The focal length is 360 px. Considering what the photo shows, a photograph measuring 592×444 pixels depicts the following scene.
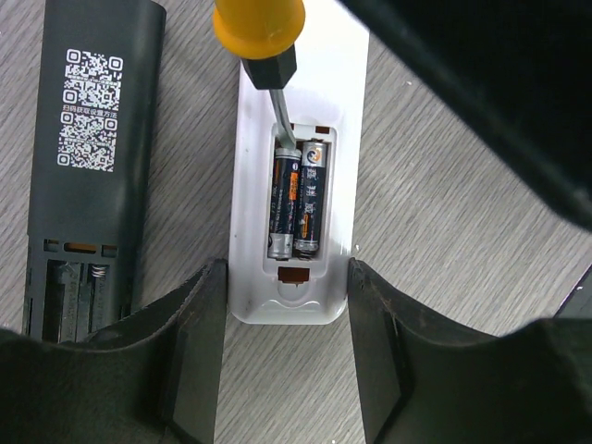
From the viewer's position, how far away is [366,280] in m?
0.116

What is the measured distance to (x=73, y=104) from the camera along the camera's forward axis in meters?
0.126

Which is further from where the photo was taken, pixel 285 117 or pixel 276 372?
pixel 276 372

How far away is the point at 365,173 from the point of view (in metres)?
0.160

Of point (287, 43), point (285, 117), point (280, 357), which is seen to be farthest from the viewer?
point (280, 357)

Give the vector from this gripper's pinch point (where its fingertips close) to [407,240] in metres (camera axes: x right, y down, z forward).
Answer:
(0.054, -0.011, 0.017)

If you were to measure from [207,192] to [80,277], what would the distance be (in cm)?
5.8

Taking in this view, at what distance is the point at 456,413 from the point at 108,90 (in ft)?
0.455

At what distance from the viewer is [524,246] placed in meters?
0.176

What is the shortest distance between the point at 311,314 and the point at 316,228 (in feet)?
0.114

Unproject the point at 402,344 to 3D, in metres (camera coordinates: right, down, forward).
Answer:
(0.018, 0.021, 0.063)

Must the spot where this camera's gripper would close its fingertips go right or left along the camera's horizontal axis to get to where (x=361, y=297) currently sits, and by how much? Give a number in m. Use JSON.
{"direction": "right", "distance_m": 0.021}

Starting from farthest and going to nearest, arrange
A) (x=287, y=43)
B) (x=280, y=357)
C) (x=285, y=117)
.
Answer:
(x=280, y=357), (x=285, y=117), (x=287, y=43)

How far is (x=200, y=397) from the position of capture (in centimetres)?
7.3

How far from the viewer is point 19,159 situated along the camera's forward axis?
13.7cm

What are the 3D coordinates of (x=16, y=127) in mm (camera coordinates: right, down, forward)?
(-106, -37, 136)

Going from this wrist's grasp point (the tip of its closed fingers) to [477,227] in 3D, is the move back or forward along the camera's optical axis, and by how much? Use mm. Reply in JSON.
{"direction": "forward", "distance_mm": 22}

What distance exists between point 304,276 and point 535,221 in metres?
0.120

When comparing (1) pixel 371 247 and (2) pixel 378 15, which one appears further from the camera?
(1) pixel 371 247

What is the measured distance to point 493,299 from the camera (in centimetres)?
17.6

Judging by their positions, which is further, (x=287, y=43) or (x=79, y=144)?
(x=79, y=144)

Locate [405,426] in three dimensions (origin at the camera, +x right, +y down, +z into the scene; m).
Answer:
(0.020, 0.037, 0.065)

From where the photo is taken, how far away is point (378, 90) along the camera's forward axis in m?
0.158

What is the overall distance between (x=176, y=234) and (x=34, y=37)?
0.090 meters

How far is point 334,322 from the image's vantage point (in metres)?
0.163

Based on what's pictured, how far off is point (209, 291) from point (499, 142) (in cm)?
8.7

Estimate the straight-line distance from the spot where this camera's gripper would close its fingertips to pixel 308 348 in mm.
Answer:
41
